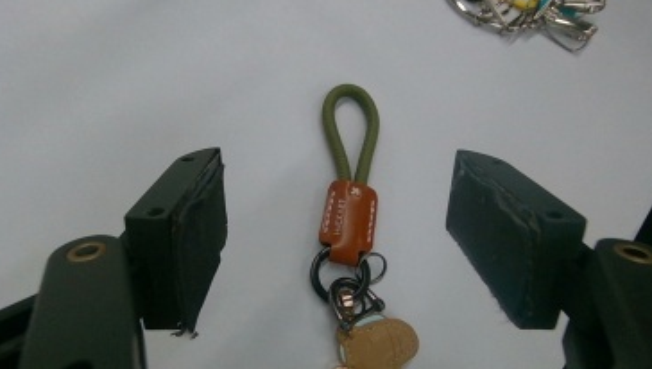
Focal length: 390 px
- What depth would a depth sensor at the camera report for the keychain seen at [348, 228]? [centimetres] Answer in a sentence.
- The keychain seen at [348, 228] sits about 18 cm away.
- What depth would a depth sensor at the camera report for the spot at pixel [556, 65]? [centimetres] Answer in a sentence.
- The spot at pixel [556, 65] sits about 27 cm away.
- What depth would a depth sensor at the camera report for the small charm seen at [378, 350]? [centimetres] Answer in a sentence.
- The small charm seen at [378, 350] sits about 17 cm away.
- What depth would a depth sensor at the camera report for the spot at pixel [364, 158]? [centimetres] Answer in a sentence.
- The spot at pixel [364, 158] sits about 21 cm away.
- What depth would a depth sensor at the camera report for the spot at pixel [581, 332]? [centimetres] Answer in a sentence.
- The spot at pixel [581, 332] sits about 7 cm away.
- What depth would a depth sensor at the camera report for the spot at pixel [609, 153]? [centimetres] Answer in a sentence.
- The spot at pixel [609, 153] sits about 25 cm away.
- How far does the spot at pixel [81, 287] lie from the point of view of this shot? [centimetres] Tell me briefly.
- About 6 cm from the camera.
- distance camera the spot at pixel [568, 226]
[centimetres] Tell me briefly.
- About 7 cm from the camera.
